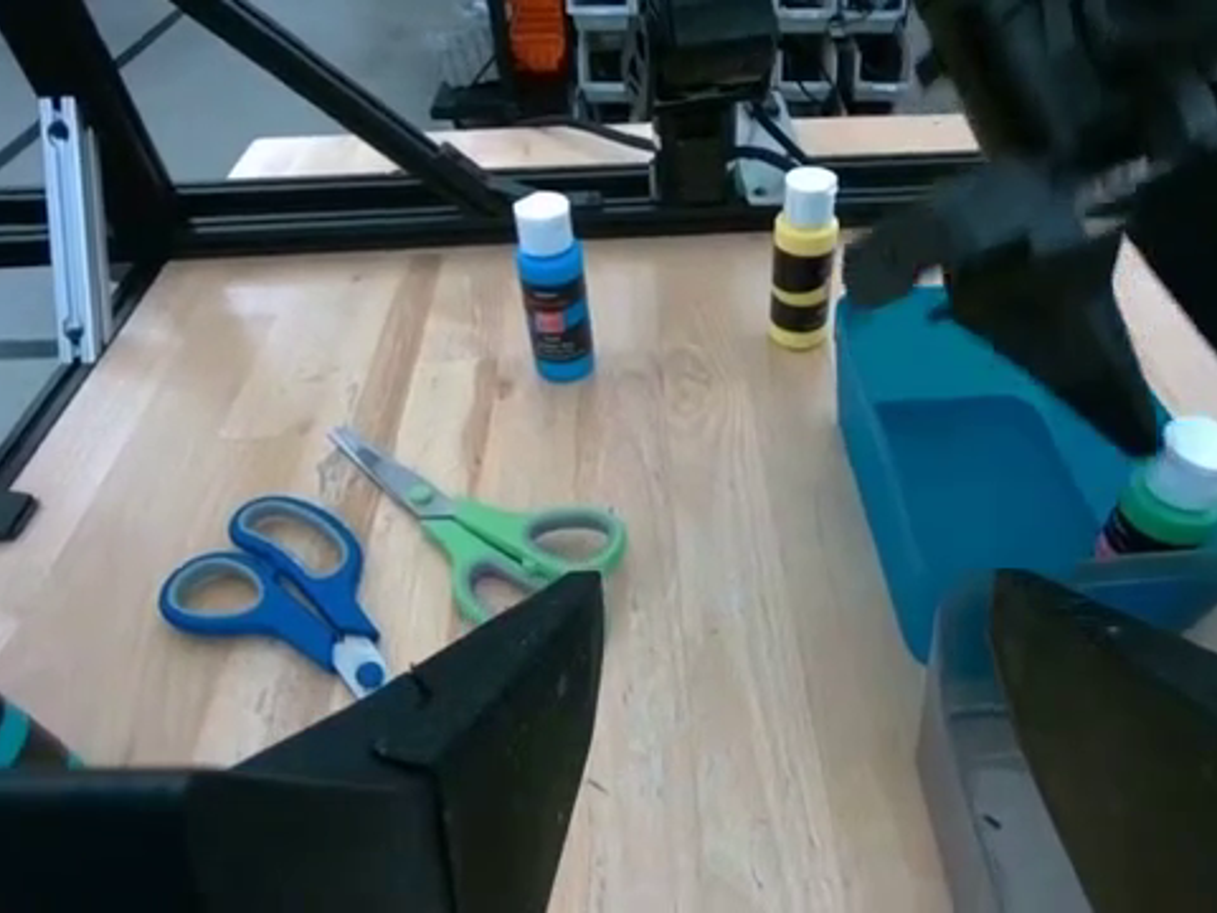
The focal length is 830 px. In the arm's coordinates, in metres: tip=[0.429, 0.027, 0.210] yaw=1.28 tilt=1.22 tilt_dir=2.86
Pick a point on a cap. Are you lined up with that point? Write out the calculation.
Cap: pixel (1203, 457)
Going straight down, the gripper lands: below the image
Gap right in the image ~ 0.153 m
Gap up in the image ~ 0.139 m
Image right, in the arm's axes = (cos(yaw), sin(yaw)) = (cos(1.28), sin(1.28)) = (0.287, 0.958)
Image up, in the arm's axes = (-sin(yaw), cos(yaw)) = (-0.958, 0.287)
Move = gap right * image right + gap up * image up = 0.153 * (0.287, 0.958) + 0.139 * (-0.958, 0.287) = (-0.089, 0.186) m
Target = tip + move = (0.429, 0.027) + (-0.089, 0.186) = (0.340, 0.213) m
Length of the move = sqrt((-0.089)**2 + 0.186**2) = 0.206 m
Lined up (within 0.02 m)? 0.206 >= 0.02, so no
